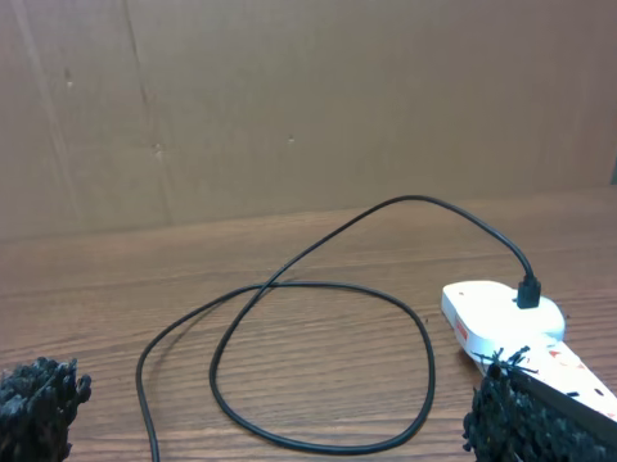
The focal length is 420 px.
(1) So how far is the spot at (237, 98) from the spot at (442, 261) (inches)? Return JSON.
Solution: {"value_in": 13.4}
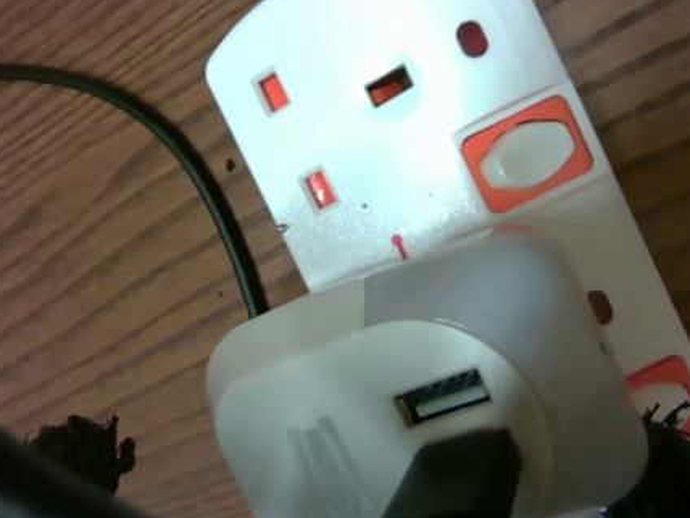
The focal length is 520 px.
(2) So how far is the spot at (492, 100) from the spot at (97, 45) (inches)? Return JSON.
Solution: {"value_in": 4.6}
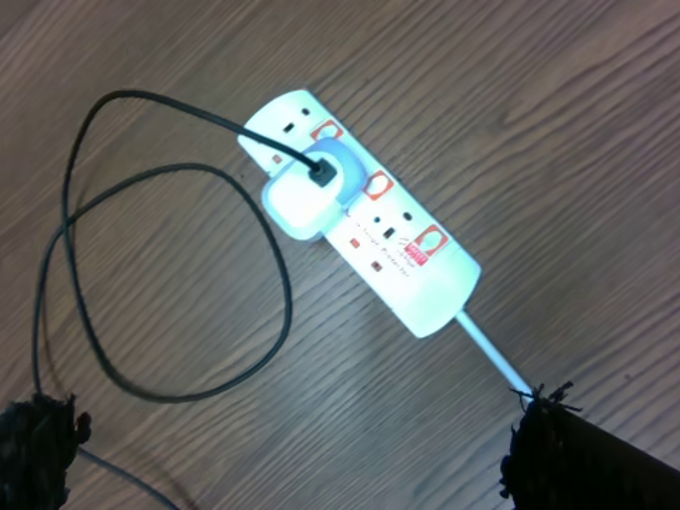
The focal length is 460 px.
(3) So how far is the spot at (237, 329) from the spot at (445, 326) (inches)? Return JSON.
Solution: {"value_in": 6.3}
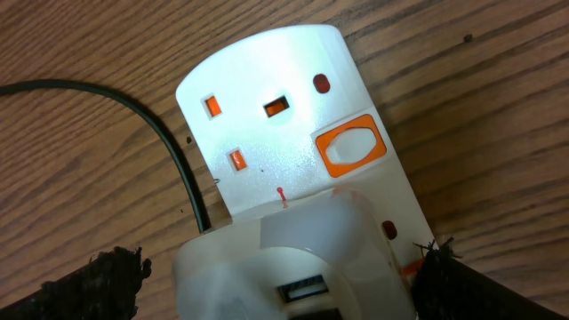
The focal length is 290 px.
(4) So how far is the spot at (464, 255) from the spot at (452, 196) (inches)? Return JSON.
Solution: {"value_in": 1.0}
